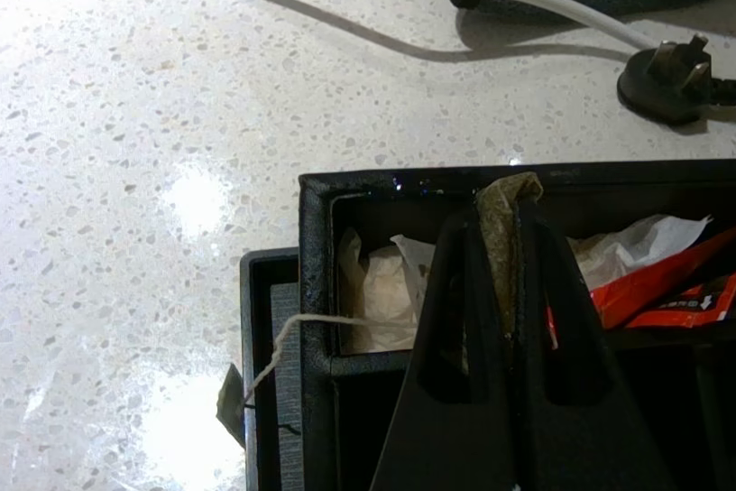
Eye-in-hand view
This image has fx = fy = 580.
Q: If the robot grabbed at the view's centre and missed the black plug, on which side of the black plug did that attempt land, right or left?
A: left
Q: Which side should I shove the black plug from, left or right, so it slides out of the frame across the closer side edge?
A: left
